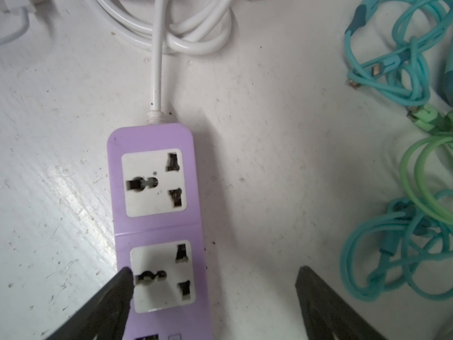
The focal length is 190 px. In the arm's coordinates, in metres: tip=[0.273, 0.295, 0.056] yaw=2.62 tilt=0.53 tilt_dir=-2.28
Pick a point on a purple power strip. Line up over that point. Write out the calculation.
Purple power strip: at (182, 322)
Spot straight below the gripper: (207, 244)
Offset right in the picture ≈ -0.017 m
Offset up in the picture ≈ -0.031 m
Picture right, in the arm's axes = (cos(yaw), sin(yaw)) = (cos(2.62), sin(2.62)) = (-0.867, 0.498)
Picture up, in the arm's axes = (-sin(yaw), cos(yaw)) = (-0.498, -0.867)
Move = offset right · picture right + offset up · picture up = -0.017 · (-0.867, 0.498) + (-0.031) · (-0.498, -0.867) = (0.030, 0.018) m
Goal = tip + move = (0.273, 0.295) + (0.030, 0.018) = (0.303, 0.313) m
Length of the move = √(0.030² + 0.018²) = 0.035 m
Lined up before the move (within 0.02 m)? 0.035 ≥ 0.02, so no
